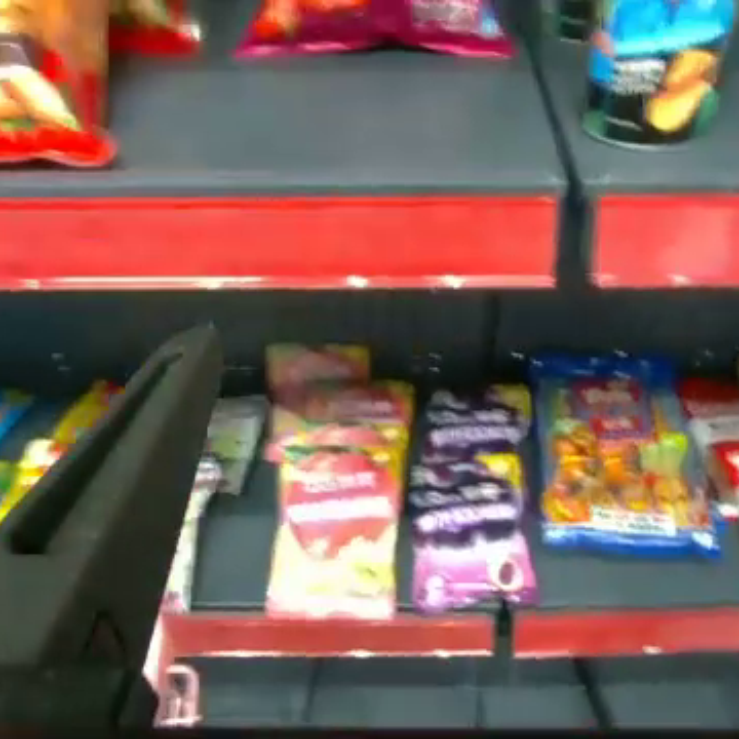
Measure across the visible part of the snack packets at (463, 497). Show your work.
Actual size: about 11.4 cm
Endpoints: (408, 499), (525, 495)
Apparent size = sqrt((525 - 408)^2 + (499 - 495)^2) = 117 px
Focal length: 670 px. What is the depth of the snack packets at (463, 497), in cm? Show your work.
Distance from the camera = focal length * actual size / apparent size = 670 * 11.4 / 117 = 65.3 cm
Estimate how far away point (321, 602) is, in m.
0.591
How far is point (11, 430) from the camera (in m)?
0.741
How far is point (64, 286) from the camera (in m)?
0.307
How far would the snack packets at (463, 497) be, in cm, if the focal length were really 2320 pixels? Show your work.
Distance from the camera = focal length * actual size / apparent size = 2320 * 11.4 / 117 = 226.1 cm
